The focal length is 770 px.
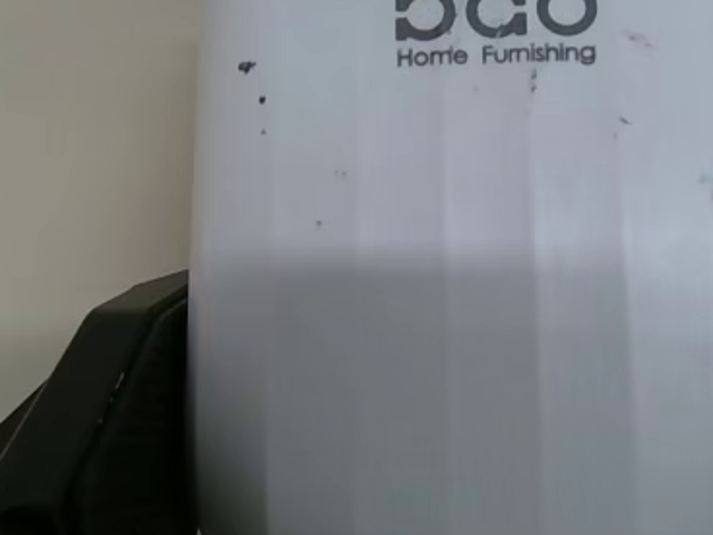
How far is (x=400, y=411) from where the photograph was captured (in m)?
0.066

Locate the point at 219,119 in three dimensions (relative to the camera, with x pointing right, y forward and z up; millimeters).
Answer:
(-14, 77, 15)

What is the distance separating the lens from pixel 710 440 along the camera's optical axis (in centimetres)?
6.3

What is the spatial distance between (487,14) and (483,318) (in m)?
0.030

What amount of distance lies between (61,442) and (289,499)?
0.065ft

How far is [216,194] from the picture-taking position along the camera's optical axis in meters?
0.075

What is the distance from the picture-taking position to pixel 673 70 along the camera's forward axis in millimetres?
69

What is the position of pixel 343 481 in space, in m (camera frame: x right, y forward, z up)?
(-0.001, 0.066, -0.019)

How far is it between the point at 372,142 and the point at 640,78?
2.6cm

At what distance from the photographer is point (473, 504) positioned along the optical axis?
0.064 m

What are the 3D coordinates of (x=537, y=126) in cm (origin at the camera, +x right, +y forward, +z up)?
(1.7, 6.9, 1.3)

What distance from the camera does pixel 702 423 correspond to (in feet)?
0.209

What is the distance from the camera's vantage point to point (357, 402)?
2.63 inches

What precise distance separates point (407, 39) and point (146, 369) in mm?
40

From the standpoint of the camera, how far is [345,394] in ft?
0.221

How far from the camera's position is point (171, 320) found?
0.079m

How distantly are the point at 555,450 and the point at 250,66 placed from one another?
47 millimetres
